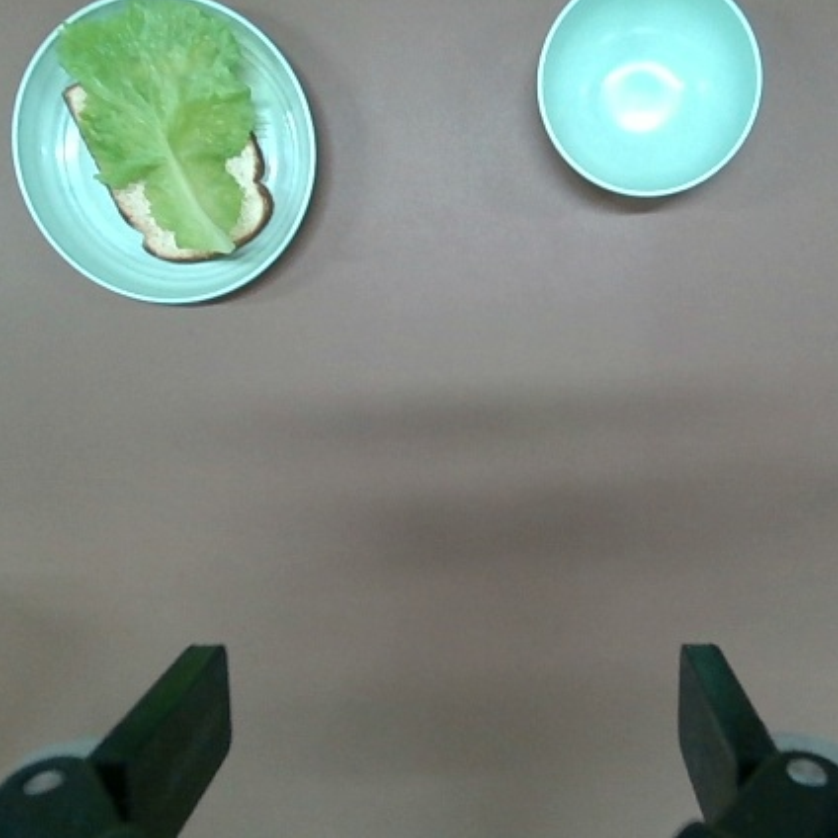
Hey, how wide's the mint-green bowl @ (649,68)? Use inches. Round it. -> approximately 5 in
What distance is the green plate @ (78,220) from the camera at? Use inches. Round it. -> approximately 20 in
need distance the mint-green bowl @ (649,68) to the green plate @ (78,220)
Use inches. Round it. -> approximately 16 in
